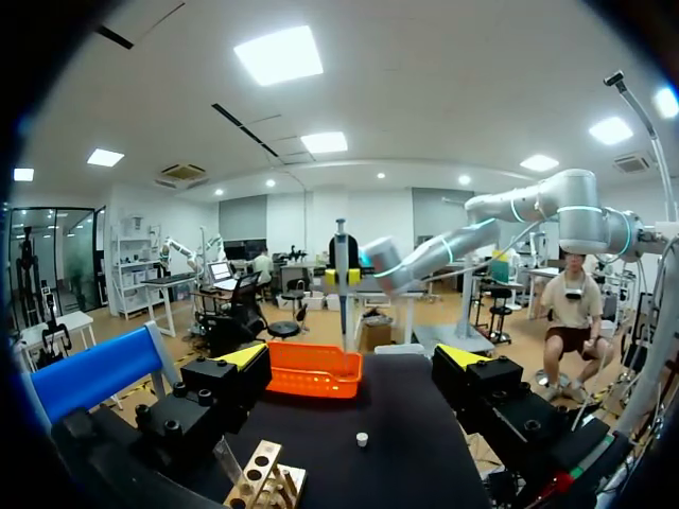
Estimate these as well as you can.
Prompt: If you measured straight from the orange tray near [312, 374] to point [512, 227] with a ruler, what would you get?
Options: 11.41m | 6.38m
Response: 6.38m

Prompt: distance point [455, 139] and point [369, 287]
Options: 3.65m | 7.86m | 5.36m | 2.49m
Response: 2.49m

Prompt: Report the depth value at point [455, 139].
Options: 2.61m | 4.82m
Response: 2.61m

Prompt: Tell me if the orange tray near [312, 374] is nearer to the camera than 1m.
Options: No | Yes
Response: Yes

Prompt: Estimate the distance from the camera to point [369, 287].
Options: 1.41m | 2.02m
Response: 2.02m

Prompt: From the camera, how far is point [408, 374]?
Options: 0.42m | 0.85m | 0.60m | 1.19m
Response: 0.60m

